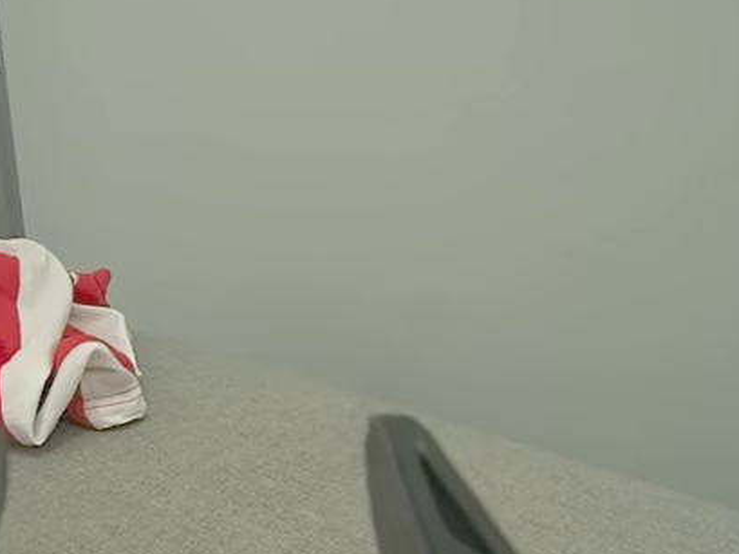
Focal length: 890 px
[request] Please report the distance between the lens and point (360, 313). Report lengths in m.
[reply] It's roughly 0.82 m from the lens.
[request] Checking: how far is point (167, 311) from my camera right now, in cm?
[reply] Roughly 96 cm.
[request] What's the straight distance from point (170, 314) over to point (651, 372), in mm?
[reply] Straight line: 486 mm.
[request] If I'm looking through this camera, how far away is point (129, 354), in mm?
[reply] Roughly 472 mm.
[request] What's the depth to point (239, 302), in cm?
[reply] That's 90 cm.
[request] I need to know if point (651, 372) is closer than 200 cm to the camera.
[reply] Yes
